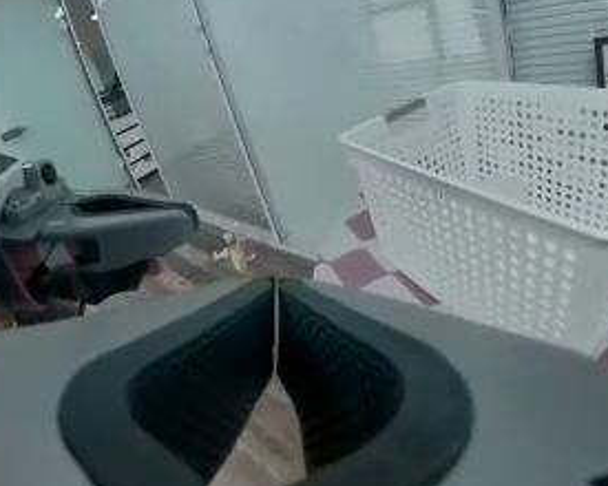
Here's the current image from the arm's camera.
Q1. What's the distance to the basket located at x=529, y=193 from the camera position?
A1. Seen from the camera, the basket located at x=529, y=193 lies at a depth of 473 mm.

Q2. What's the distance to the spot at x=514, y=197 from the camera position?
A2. Seen from the camera, the spot at x=514, y=197 lies at a depth of 505 mm.

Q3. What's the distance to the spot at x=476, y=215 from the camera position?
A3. Seen from the camera, the spot at x=476, y=215 lies at a depth of 277 mm.

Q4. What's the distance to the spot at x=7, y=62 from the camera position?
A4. Seen from the camera, the spot at x=7, y=62 lies at a depth of 1924 mm.

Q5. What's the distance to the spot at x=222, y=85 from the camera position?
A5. Seen from the camera, the spot at x=222, y=85 lies at a depth of 1320 mm.

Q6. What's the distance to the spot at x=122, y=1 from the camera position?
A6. Seen from the camera, the spot at x=122, y=1 lies at a depth of 1367 mm.

